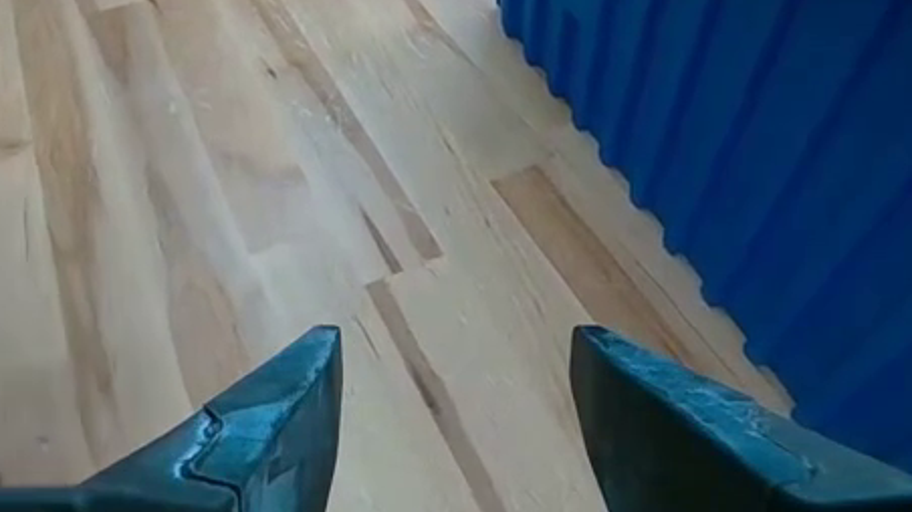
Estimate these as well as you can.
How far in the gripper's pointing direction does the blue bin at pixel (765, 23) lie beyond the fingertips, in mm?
121 millimeters.
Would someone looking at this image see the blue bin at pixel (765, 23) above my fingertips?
Yes.
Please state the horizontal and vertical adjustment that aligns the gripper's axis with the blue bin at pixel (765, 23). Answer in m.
Right 0.106 meters / up 0.048 meters.
